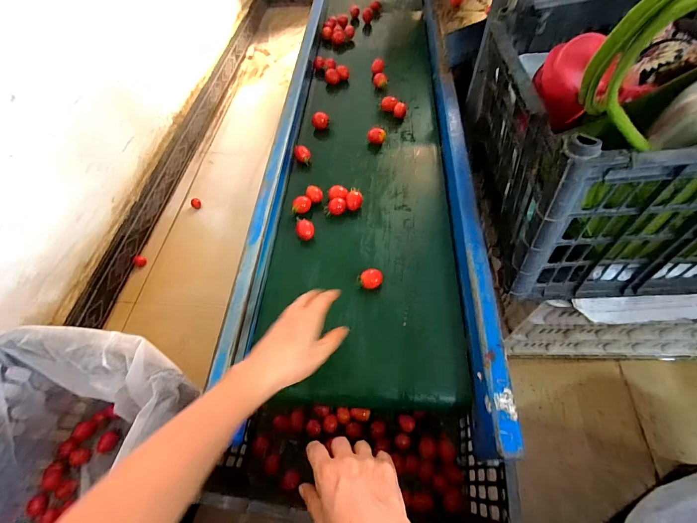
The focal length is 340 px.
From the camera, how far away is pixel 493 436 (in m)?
0.36

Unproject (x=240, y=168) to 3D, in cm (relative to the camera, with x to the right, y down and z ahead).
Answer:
(-35.9, -30.8, 111.4)

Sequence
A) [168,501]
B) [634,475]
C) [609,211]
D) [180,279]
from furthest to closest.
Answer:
[180,279]
[634,475]
[609,211]
[168,501]

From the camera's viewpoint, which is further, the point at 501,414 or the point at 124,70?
the point at 124,70

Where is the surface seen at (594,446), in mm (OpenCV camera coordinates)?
(481, 362, 657)

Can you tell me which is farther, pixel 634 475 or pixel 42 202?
pixel 42 202

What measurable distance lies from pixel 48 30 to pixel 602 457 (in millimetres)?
1418

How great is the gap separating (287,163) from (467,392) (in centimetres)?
49.1

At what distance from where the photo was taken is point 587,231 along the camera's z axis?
42.2cm

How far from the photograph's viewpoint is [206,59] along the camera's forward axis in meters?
1.23

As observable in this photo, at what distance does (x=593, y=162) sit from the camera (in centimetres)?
32.3

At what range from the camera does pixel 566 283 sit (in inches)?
20.46

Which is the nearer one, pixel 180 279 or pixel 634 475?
pixel 634 475

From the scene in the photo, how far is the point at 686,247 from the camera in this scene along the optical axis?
42.8 centimetres

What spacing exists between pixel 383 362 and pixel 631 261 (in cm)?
37.2

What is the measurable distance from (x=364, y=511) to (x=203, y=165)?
1.14 meters

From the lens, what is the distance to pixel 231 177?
1.09 m

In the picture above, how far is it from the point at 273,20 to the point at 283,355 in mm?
1761

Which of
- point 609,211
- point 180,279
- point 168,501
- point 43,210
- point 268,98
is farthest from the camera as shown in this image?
point 268,98

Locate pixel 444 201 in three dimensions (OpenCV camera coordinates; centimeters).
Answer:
(17.6, -11.0, 61.3)

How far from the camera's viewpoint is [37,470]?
60.5 centimetres

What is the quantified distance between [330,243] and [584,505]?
654 millimetres

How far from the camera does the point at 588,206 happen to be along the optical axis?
388 millimetres
